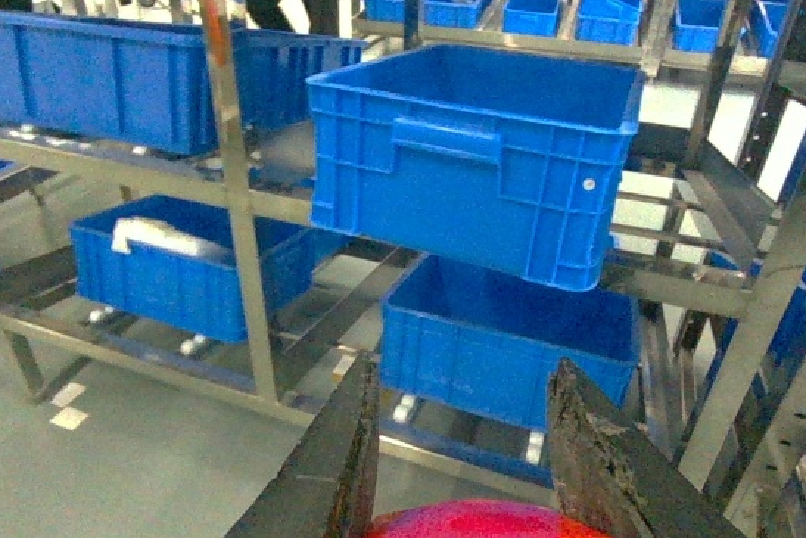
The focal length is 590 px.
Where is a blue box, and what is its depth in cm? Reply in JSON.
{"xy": [466, 155], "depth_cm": 53.8}
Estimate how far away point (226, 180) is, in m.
0.807
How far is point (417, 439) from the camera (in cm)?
96.0
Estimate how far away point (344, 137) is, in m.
0.599
